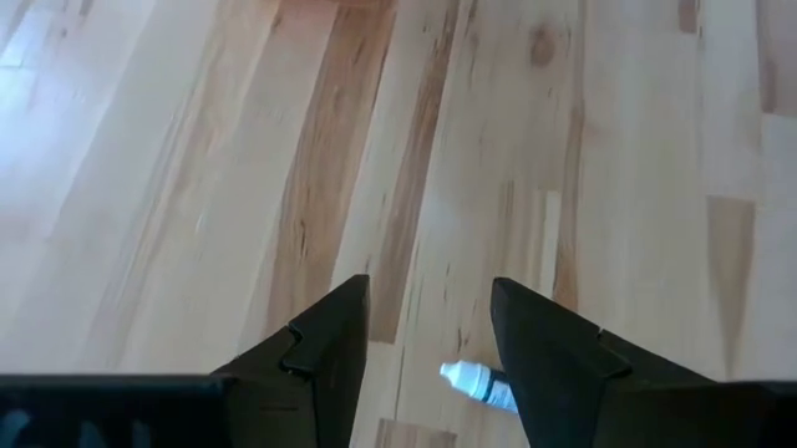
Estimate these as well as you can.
(1) In the wrist camera image, what side-to-side and up-down translation aligns the tool tip with the loose bottle at (x=477, y=382) (centimeters)?
Solution: 3.1 cm right and 9.7 cm down.
(2) Robot, how far forward along the gripper's pointing direction is the loose bottle at (x=477, y=382) from your fingertips (centimeters)?
Solution: ~7.9 cm.
